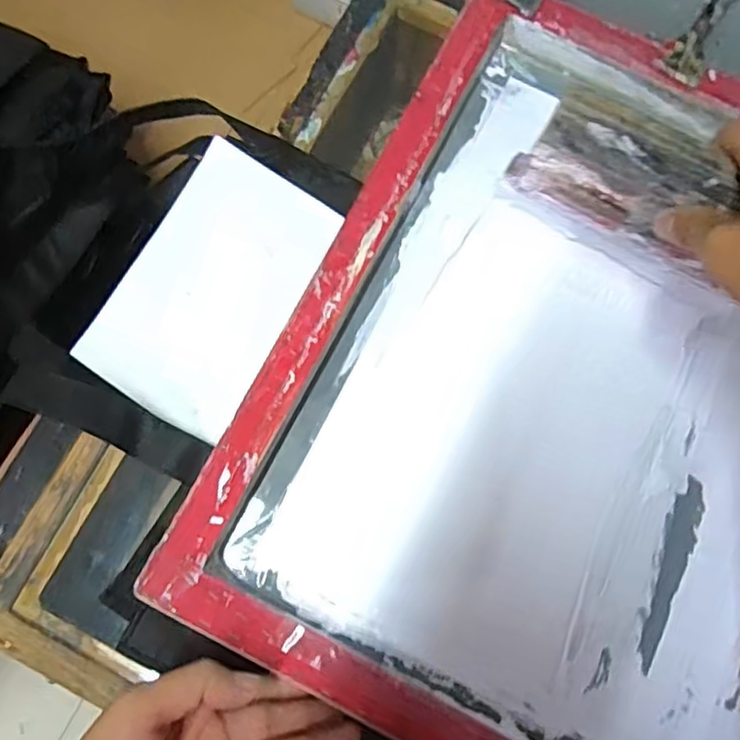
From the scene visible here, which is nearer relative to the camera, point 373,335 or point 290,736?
point 290,736

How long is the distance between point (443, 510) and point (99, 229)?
0.350 meters

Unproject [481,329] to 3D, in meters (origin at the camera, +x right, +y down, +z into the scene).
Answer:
(0.075, -0.027, 0.456)

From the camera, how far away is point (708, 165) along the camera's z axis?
0.349 metres

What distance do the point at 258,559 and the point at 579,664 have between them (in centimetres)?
20.8

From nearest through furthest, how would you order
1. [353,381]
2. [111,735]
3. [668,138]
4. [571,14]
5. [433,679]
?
1. [111,735]
2. [668,138]
3. [433,679]
4. [353,381]
5. [571,14]

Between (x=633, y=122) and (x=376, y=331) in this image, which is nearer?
(x=633, y=122)

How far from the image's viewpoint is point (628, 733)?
0.395m

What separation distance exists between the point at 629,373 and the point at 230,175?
0.443 meters

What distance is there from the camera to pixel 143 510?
1.339 feet

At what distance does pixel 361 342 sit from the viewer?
1.477ft

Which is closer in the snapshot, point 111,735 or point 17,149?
point 111,735

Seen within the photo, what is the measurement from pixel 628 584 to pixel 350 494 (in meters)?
0.184

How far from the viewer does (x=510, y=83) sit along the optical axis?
51.9 centimetres

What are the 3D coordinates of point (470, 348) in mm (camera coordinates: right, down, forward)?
(68, -14, 454)

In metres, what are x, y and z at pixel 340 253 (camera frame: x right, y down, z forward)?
(-0.021, -0.076, 0.432)

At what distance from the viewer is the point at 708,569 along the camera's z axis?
42.8cm

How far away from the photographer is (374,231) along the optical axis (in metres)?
0.442

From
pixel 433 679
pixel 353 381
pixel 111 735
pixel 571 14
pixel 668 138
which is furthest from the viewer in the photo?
pixel 571 14

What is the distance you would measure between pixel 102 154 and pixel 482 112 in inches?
11.85

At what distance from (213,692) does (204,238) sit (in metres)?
0.440

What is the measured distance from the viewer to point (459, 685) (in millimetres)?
393

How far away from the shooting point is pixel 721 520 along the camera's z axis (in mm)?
436
